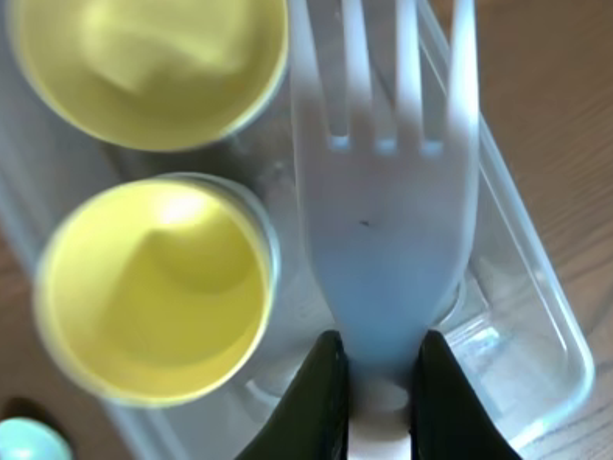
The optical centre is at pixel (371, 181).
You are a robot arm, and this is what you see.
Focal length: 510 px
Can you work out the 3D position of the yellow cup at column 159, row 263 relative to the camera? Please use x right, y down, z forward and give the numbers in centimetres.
(-10.1, 3.9, 23.9)
